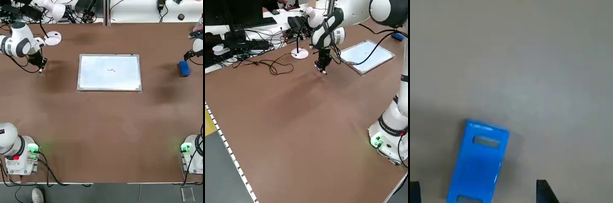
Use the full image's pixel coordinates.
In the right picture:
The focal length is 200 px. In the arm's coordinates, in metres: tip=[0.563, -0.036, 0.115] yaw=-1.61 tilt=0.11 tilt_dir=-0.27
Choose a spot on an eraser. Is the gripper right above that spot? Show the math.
Eraser: pixel (478, 168)
Going straight down, the gripper lands at: (482, 159)
Gap right in the image: about -0.004 m
Gap up in the image: about -0.010 m
Image right, in the arm's axes = (cos(yaw), sin(yaw)) = (cos(-1.61), sin(-1.61)) = (-0.039, -0.999)
Image up, in the arm's axes = (-sin(yaw), cos(yaw)) = (0.999, -0.039)
Move = gap right * image right + gap up * image up = -0.004 * (-0.039, -0.999) + (-0.010) * (0.999, -0.039) = (-0.010, 0.004) m
New position = tip + move = (0.563, -0.036) + (-0.010, 0.004) = (0.553, -0.032) m
Distance to move = sqrt((-0.010)^2 + 0.004^2) = 0.011 m
Lined up (within 0.02 m)? 0.011 < 0.02, so yes
